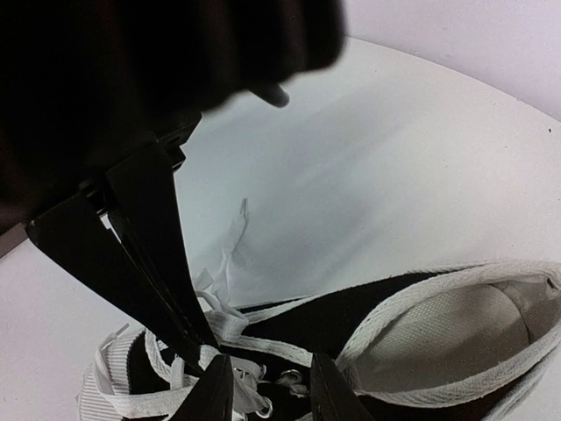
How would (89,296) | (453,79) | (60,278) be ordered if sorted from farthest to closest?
(453,79)
(60,278)
(89,296)

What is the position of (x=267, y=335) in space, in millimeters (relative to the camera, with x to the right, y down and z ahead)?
(-3, 49, 113)

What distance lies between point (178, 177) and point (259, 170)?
3.46 inches

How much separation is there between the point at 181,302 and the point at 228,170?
0.190 metres

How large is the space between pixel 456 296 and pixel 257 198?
0.169m

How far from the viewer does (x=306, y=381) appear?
0.312 feet

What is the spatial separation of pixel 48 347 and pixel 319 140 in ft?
1.024

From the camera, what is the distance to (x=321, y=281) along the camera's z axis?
18.0 centimetres

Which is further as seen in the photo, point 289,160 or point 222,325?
point 289,160

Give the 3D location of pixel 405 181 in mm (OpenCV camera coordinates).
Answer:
(97, -22, 208)

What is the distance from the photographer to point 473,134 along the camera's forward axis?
21.7 centimetres

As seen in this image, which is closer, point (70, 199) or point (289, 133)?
point (70, 199)

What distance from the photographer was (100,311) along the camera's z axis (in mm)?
209

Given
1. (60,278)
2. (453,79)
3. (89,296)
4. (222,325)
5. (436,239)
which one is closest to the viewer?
(222,325)

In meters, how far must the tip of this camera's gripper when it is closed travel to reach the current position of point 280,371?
0.010

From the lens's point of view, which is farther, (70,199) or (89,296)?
(89,296)

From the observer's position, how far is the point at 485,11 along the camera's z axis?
213 mm

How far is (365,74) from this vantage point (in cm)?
31.9

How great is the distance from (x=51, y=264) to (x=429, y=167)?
0.381 metres

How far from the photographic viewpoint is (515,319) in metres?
0.092

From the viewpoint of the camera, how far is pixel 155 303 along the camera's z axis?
0.287 ft

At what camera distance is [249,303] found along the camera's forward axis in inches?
7.22

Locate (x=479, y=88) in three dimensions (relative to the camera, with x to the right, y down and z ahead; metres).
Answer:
(0.219, -0.132, 0.253)

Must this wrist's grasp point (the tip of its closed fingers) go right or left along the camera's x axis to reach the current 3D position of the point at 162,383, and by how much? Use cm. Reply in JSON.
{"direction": "left", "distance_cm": 5.1}

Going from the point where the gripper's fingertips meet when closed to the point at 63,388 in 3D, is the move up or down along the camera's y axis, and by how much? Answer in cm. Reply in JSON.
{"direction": "down", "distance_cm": 8.9}

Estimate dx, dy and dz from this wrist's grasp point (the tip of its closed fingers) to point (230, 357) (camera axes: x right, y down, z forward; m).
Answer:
(-0.016, 0.005, 0.013)

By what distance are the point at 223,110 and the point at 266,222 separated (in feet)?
0.619
